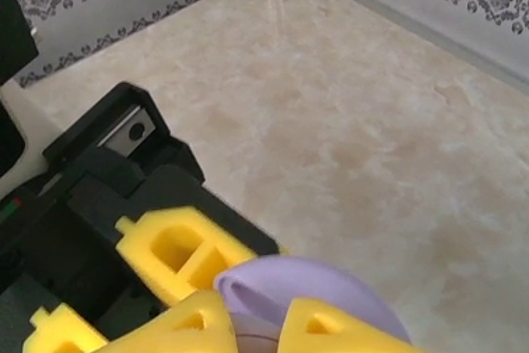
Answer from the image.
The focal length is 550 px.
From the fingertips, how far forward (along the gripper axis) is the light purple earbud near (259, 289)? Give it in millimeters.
12 millimeters
